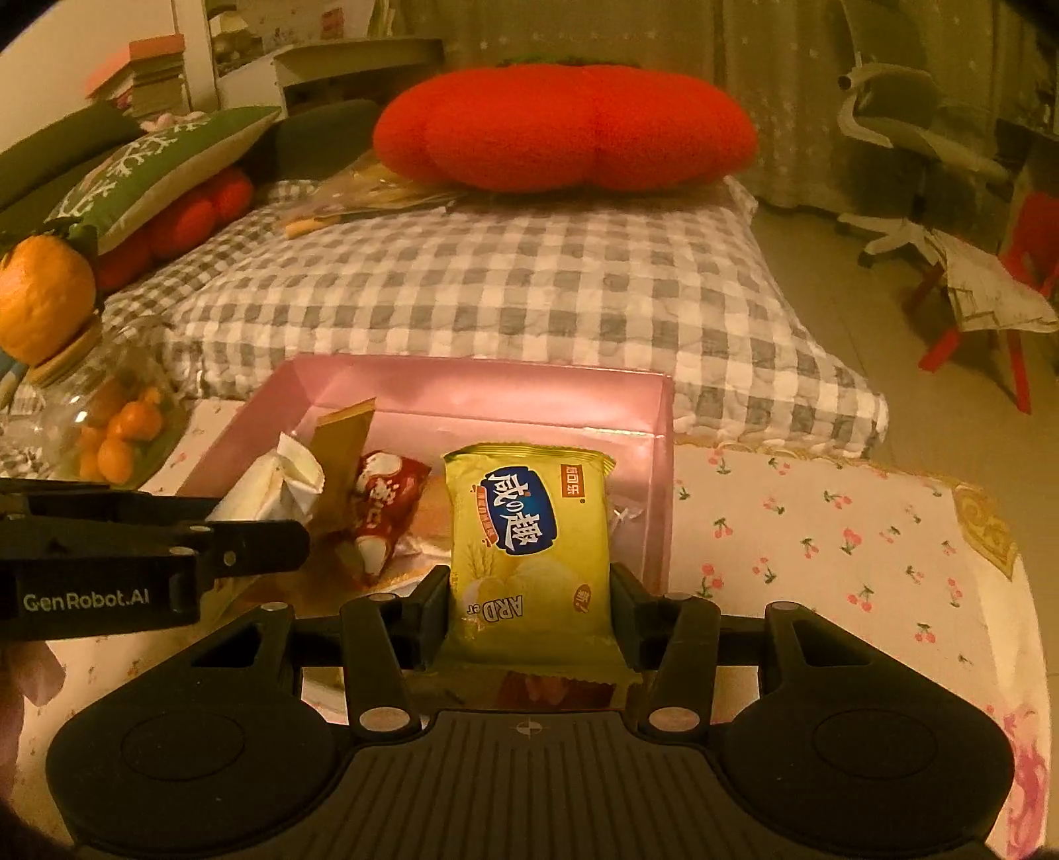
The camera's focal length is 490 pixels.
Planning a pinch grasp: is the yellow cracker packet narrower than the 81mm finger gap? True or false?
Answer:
True.
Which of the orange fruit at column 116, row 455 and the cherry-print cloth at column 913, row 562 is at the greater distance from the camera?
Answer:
The orange fruit.
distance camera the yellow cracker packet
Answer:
Around 130mm.
